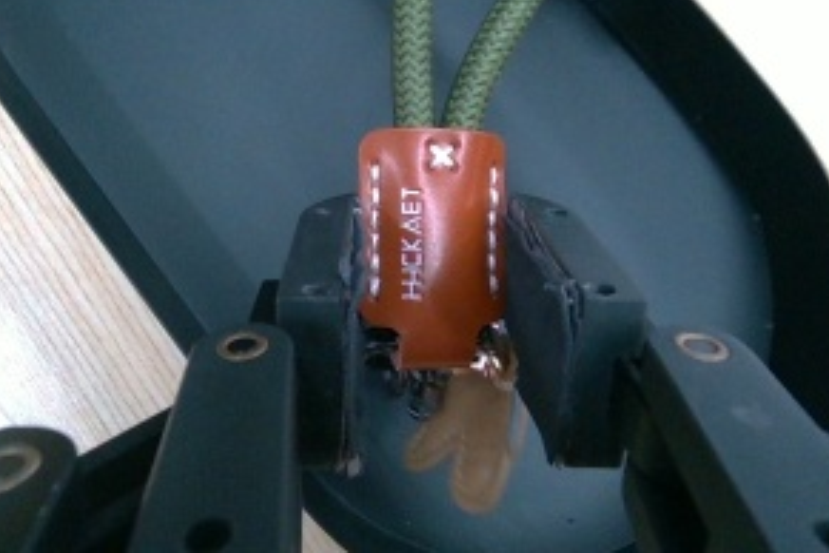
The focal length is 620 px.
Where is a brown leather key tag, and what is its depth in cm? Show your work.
Position in the image: (434, 195)
Opposite edges: (433, 129), (433, 366)
Span in the image = 366 - 129 = 237 px
Actual span ~ 3.3 cm
Depth = focal length * actual span / span in the image = 620 * 3.3 / 237 = 8.6 cm
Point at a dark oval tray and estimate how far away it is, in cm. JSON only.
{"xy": [160, 1], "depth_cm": 18.4}
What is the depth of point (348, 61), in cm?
18.3
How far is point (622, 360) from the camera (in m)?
0.070
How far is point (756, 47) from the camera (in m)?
0.192
